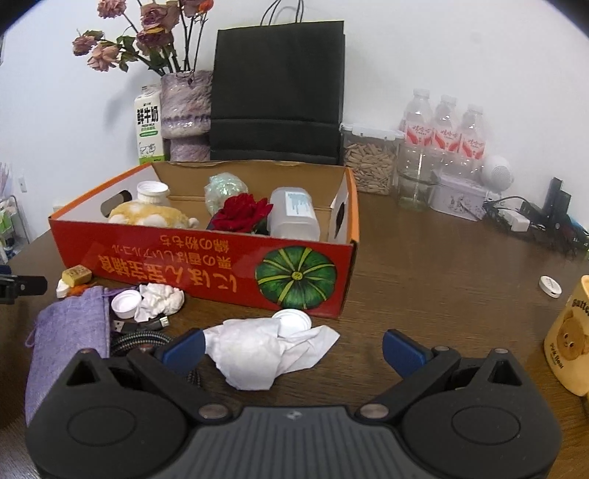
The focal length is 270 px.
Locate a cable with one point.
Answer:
(144,332)

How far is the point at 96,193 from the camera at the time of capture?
28.8cm

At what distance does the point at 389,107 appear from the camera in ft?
1.609

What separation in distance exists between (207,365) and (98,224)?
163 millimetres

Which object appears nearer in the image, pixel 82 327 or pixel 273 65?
pixel 82 327

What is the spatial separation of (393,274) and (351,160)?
280mm

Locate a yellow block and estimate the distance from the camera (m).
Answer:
[77,275], 0.222 m

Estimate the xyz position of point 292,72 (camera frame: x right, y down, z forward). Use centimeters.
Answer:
(-0.5, -34.6, 40.2)

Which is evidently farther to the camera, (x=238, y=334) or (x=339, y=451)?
(x=238, y=334)

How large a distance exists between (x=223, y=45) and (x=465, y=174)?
55.2 cm

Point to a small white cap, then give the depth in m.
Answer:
(126, 303), 0.208 m

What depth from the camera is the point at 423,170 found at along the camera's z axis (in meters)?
0.444

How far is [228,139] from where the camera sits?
0.495 meters

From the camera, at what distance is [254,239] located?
0.187 meters

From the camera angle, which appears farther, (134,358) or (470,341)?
(470,341)

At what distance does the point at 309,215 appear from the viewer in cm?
23.2

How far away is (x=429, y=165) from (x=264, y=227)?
0.374 metres

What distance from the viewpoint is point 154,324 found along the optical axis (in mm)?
189

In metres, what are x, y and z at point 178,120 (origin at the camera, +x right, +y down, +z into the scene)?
(-0.243, -0.305, 0.476)

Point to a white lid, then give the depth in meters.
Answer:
(293, 322), 0.201 meters

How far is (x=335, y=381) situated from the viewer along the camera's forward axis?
173mm

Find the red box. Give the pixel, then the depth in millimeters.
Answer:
(206, 265), 208 millimeters
